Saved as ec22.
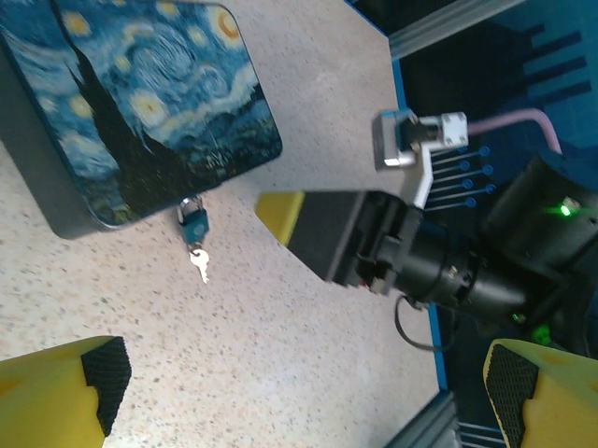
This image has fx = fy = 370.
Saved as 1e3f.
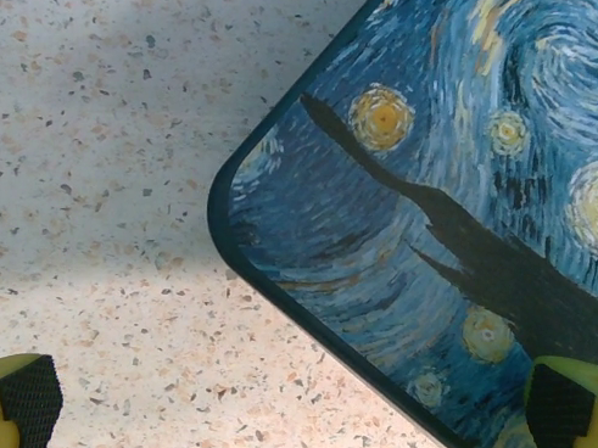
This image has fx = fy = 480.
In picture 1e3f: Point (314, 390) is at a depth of 16.3 cm.
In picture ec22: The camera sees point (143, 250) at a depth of 28.6 cm.
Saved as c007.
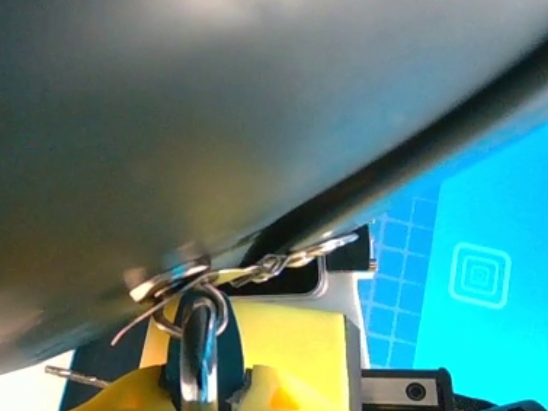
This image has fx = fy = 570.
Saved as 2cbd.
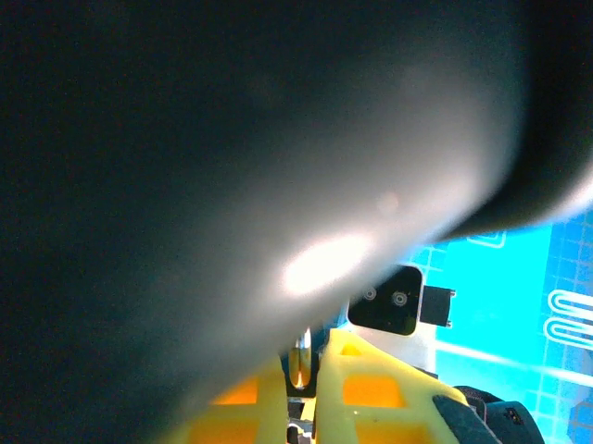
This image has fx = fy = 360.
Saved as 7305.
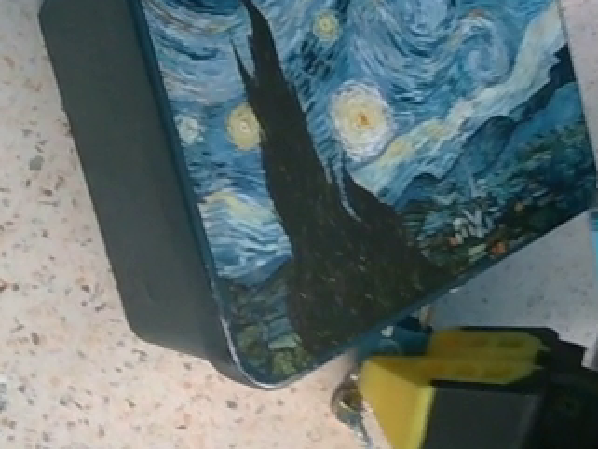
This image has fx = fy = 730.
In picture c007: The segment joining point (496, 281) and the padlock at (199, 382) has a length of 75.5 cm.
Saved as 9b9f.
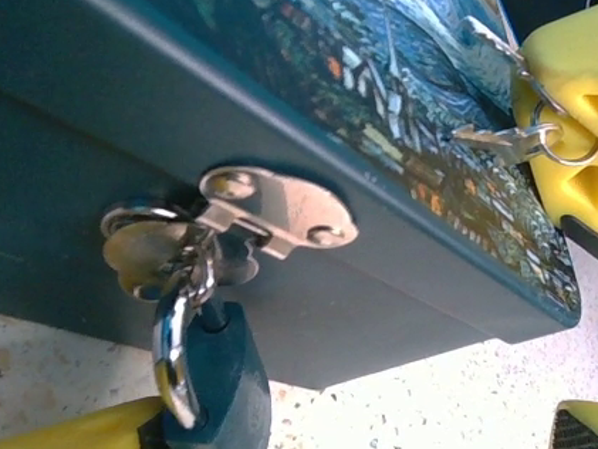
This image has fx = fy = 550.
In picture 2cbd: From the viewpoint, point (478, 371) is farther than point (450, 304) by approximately 45.6 cm.
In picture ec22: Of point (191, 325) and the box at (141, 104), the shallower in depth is the box at (141, 104).
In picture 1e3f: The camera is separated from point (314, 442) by 16.2 cm.
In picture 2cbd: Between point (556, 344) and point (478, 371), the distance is 15.7 cm.
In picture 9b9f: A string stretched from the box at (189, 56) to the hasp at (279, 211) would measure 2.2 cm.
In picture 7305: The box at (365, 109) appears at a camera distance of 21.2 cm.
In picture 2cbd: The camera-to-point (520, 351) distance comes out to 67.7 cm.
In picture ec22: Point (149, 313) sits 28.3 cm from the camera.
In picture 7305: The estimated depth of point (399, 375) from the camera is 26.7 cm.
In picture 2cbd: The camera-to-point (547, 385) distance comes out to 66.8 cm.
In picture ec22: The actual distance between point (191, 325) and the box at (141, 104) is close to 18.1 cm.
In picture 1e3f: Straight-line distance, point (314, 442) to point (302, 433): 0.5 cm.
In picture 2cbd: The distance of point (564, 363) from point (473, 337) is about 17.3 cm.
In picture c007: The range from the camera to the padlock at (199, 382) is 8.1 cm.
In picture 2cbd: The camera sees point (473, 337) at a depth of 68.2 cm.
